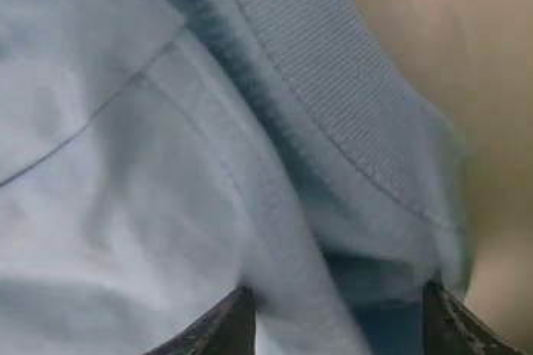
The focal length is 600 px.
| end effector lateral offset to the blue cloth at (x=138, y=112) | left: 4.4 centimeters |
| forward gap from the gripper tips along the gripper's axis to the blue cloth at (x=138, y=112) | 2.3 centimeters |
